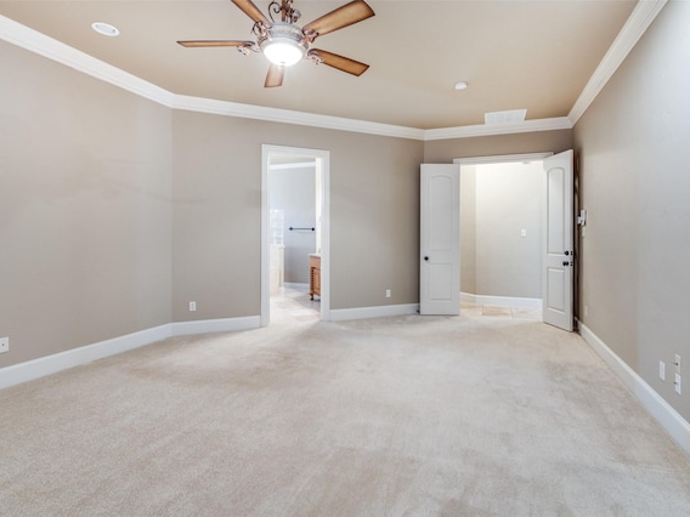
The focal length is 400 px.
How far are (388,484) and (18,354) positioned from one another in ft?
10.2

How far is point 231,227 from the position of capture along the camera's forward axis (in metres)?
4.91

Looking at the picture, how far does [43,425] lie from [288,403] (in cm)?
151

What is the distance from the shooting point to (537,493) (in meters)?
1.80

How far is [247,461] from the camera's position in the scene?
80.8 inches

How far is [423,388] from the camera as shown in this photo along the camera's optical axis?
3.07 m

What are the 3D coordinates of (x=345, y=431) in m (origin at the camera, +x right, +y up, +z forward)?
(0.00, -1.04, 2.38)

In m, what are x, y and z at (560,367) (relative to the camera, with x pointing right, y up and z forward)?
(1.95, -0.99, 3.59)

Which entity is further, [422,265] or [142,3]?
[422,265]

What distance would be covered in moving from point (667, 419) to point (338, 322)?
3677 millimetres

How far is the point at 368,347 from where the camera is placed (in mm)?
4223

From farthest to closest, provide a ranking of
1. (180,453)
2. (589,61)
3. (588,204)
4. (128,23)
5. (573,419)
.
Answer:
(588,204)
(589,61)
(128,23)
(573,419)
(180,453)

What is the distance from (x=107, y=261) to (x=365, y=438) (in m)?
3.09

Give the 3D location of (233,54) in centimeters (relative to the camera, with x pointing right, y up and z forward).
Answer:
(-98, 180, 348)

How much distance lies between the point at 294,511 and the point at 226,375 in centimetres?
184

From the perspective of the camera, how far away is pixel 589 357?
3.87m

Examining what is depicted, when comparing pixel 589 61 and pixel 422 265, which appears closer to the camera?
pixel 589 61

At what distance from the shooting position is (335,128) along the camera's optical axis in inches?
215

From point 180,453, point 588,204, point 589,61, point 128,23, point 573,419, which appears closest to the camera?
point 180,453

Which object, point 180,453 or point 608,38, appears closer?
point 180,453

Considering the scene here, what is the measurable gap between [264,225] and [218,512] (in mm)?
3746

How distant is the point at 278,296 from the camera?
785 centimetres

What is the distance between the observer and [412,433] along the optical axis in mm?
2359
